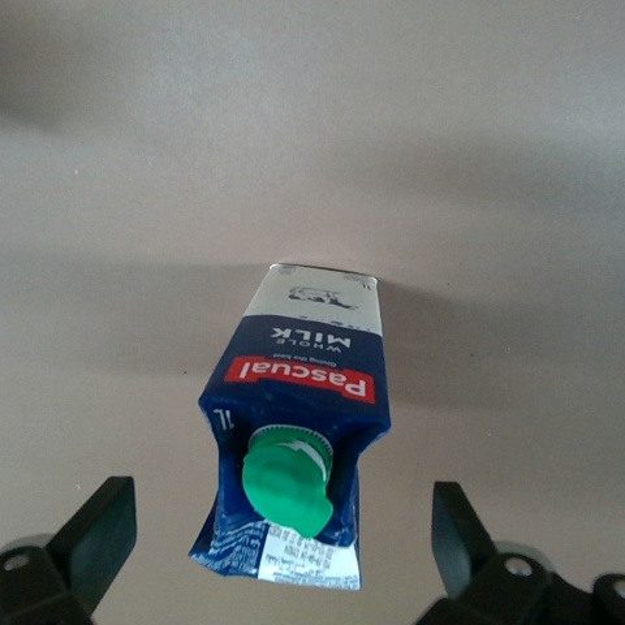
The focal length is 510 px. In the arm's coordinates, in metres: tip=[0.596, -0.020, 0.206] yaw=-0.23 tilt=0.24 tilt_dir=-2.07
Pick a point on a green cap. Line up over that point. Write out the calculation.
Green cap: at (288, 462)
Going straight down, the gripper lands at: (285, 504)
Error right in the image: about 0.001 m
Error up in the image: about 0.015 m
Image right, in the arm's axes = (cos(yaw), sin(yaw)) = (cos(-0.23), sin(-0.23)) = (0.974, -0.228)
Image up, in the arm's axes = (-sin(yaw), cos(yaw)) = (0.228, 0.974)
Move = error right * image right + error up * image up = 0.001 * (0.974, -0.228) + 0.015 * (0.228, 0.974) = (0.004, 0.014) m
Goal = tip + move = (0.596, -0.020) + (0.004, 0.014) = (0.600, -0.006) m
Length of the move = sqrt(0.004^2 + 0.014^2) = 0.015 m
Already lined up (within 0.02 m)? 0.015 < 0.02, so yes
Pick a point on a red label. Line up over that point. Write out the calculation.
Red label: at (354, 384)
Going straight down, the gripper lands at: (285, 504)
Error right in the image: about 0.023 m
Error up in the image: about 0.025 m
Image right, in the arm's axes = (cos(yaw), sin(yaw)) = (cos(-0.23), sin(-0.23)) = (0.974, -0.228)
Image up, in the arm's axes = (-sin(yaw), cos(yaw)) = (0.228, 0.974)
Move = error right * image right + error up * image up = 0.023 * (0.974, -0.228) + 0.025 * (0.228, 0.974) = (0.028, 0.019) m
Goal = tip + move = (0.596, -0.020) + (0.028, 0.019) = (0.624, -0.001) m
Length of the move = sqrt(0.028^2 + 0.019^2) = 0.034 m
Already lined up (within 0.02 m)? 0.034 >= 0.02, so no
